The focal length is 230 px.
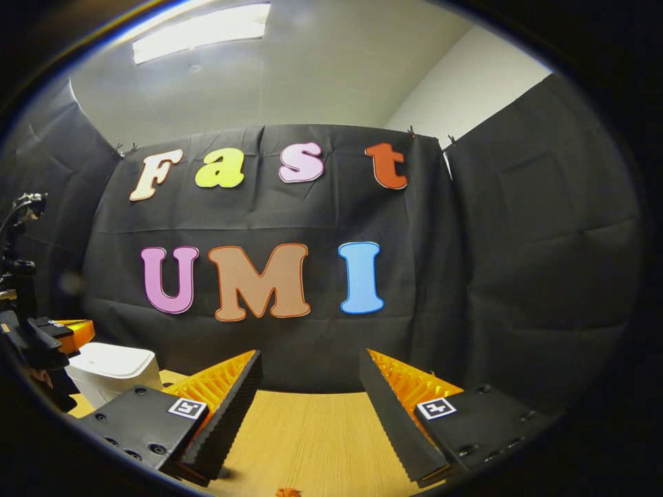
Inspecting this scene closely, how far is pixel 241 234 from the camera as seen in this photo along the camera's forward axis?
2.557 ft

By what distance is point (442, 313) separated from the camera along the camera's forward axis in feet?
2.589

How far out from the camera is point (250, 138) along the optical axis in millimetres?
921

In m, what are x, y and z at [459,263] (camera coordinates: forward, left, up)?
(0.861, -0.548, -0.056)

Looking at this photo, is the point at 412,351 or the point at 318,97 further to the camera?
the point at 318,97

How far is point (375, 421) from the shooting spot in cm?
46.0

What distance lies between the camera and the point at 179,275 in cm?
70.7

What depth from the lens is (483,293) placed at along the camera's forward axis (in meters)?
0.780

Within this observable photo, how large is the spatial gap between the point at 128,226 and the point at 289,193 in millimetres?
751

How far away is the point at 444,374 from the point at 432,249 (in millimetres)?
597

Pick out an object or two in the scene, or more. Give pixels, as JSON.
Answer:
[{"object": "ceiling", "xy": [300, 69]}, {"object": "tiny orange scrap", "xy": [288, 492]}, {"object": "flat lid", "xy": [110, 368]}, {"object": "bright white strip lamp", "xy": [201, 30]}]

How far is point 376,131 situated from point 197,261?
3.749 ft

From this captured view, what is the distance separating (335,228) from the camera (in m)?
0.829

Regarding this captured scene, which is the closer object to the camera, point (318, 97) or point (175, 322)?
point (175, 322)

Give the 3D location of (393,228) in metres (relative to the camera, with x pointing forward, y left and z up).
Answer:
(0.870, -0.243, 0.094)

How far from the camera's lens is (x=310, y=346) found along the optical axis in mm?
715

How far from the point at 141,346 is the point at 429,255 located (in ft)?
4.225
